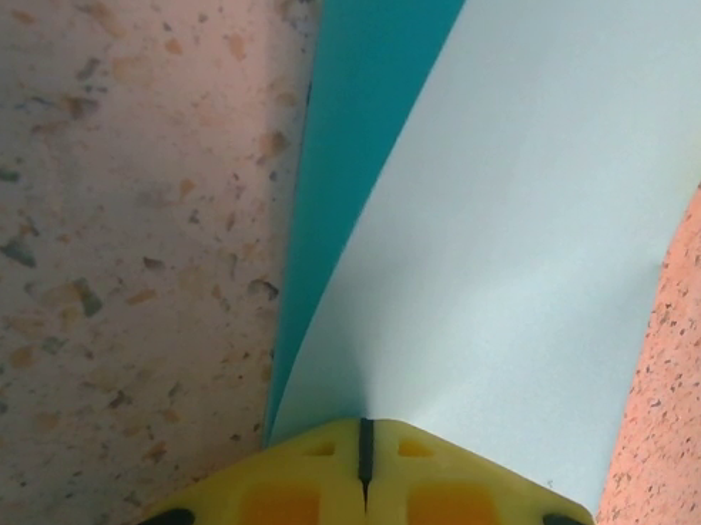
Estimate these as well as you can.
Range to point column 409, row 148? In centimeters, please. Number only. 8.0
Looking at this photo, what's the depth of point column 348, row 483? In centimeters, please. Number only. 7.0
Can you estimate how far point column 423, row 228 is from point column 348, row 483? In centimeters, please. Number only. 3.8
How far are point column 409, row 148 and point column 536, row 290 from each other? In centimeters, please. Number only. 4.4
